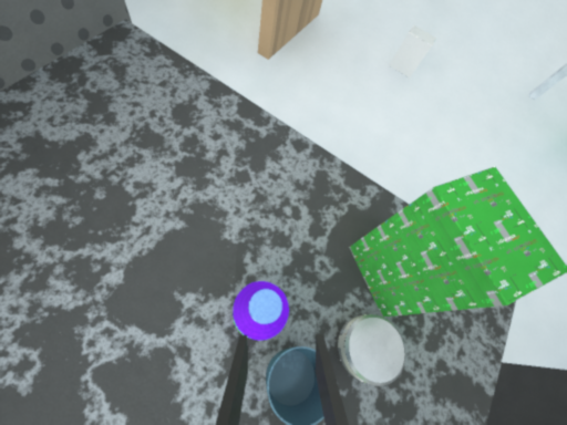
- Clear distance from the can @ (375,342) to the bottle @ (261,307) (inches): 3.7
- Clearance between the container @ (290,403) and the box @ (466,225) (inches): 4.7
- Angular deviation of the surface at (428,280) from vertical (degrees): 0
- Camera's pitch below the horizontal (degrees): 65
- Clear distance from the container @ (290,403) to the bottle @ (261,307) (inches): 0.9
